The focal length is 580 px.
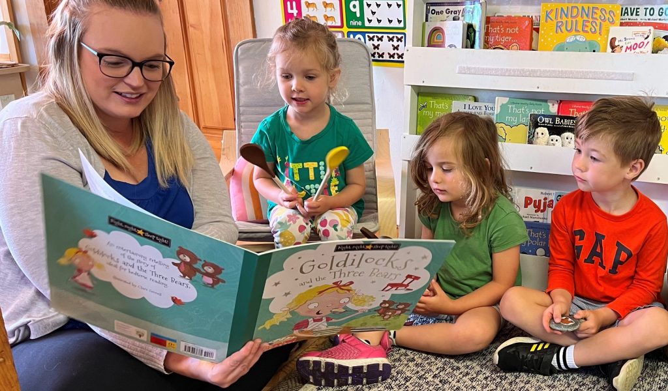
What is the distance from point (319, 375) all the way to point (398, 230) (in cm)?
129

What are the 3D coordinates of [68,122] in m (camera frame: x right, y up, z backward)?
(-0.53, 0.14, -1.15)

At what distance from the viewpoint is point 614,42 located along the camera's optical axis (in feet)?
6.12

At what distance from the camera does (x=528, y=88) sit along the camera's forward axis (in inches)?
76.5

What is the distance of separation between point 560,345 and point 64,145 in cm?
135

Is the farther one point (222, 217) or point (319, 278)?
point (222, 217)

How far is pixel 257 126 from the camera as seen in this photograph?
2.21m

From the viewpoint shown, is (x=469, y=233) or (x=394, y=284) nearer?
(x=394, y=284)

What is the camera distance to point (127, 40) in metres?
1.12

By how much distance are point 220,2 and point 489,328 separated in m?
2.04

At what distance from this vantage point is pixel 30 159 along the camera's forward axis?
107 cm

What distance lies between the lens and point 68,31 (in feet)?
3.67

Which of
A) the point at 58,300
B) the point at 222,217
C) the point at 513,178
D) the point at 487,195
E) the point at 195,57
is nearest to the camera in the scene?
the point at 58,300

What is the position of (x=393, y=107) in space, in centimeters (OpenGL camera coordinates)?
(27, 40, -264)

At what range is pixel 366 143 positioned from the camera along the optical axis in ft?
6.28

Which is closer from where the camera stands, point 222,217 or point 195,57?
point 222,217

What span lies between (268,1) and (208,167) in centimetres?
154

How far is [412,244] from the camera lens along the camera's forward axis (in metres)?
1.00

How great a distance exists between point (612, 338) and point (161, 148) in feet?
4.03

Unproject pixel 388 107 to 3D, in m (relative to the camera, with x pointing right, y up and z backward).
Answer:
(0.25, 0.40, -2.65)

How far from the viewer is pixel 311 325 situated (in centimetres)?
116

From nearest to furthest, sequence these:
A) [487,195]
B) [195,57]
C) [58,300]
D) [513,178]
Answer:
[58,300] < [487,195] < [513,178] < [195,57]

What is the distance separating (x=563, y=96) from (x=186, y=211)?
4.58 feet
